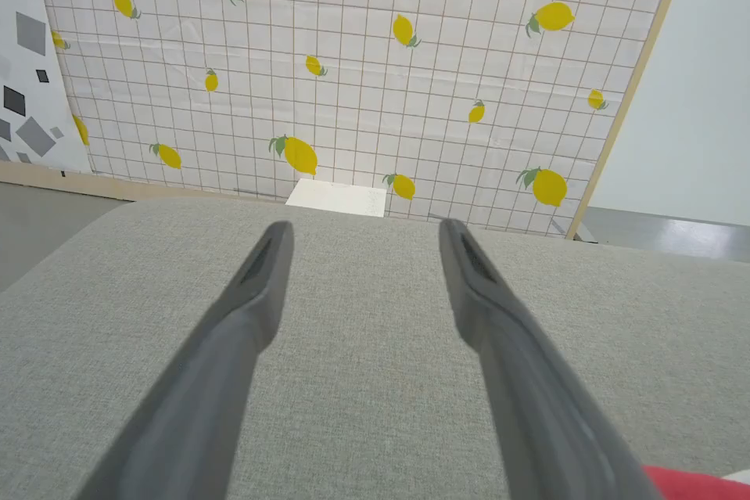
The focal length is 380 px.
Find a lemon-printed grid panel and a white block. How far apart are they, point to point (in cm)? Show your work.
Lemon-printed grid panel: at (353, 70), depth: about 81.3 cm
White block: at (338, 198), depth: about 88.8 cm
Gap in the image plane: about 27.1 cm
Depth gap = 88.8 - 81.3 = 7.5 cm
Distance = sqrt(gap in the image plane^2 + depth gap^2) = sqrt(27.1^2 + 7.5^2) = 28.1 cm
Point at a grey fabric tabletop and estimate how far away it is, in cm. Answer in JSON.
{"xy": [360, 376], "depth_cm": 24.4}
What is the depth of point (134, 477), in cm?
4.6
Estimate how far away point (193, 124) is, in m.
0.920
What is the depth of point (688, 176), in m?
1.000
